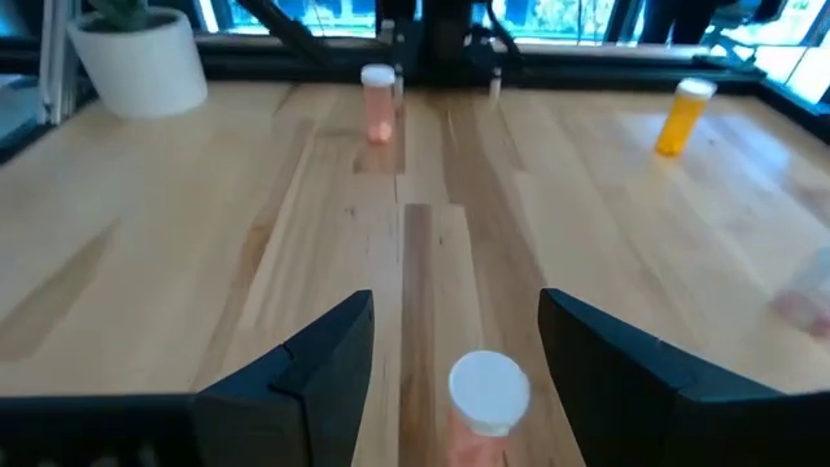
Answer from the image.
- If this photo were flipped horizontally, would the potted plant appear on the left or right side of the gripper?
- Right
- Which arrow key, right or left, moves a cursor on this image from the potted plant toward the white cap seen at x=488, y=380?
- Right
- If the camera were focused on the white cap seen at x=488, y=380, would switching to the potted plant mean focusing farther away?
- Yes
